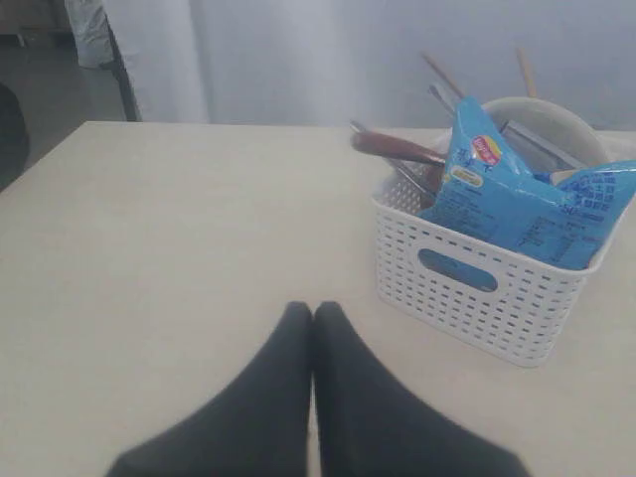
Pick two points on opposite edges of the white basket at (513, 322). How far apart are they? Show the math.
Real span ~ 13.2 cm
Edge pixels: (376, 246), (573, 304)
Span in pixels = sqrt((573 - 376)**2 + (304 - 246)**2) = 205 px
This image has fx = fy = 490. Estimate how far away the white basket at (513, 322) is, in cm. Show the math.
Distance from the camera = focal length * real span / span in pixels = 490 * 13.2 / 205 = 31.6 cm
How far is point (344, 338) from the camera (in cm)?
9.5
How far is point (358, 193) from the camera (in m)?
0.551
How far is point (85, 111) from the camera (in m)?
2.120
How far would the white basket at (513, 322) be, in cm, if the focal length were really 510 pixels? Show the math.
Distance from the camera = focal length * real span / span in pixels = 510 * 13.2 / 205 = 32.8 cm
